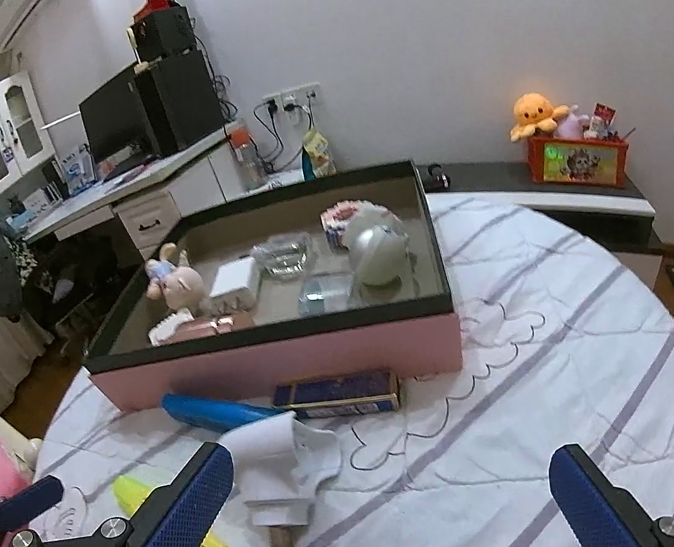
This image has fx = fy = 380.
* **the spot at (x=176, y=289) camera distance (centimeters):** 31.1
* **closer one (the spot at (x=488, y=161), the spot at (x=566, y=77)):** spot at (x=566, y=77)
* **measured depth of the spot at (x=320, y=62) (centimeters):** 127.5
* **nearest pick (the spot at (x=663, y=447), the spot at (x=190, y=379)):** spot at (x=663, y=447)
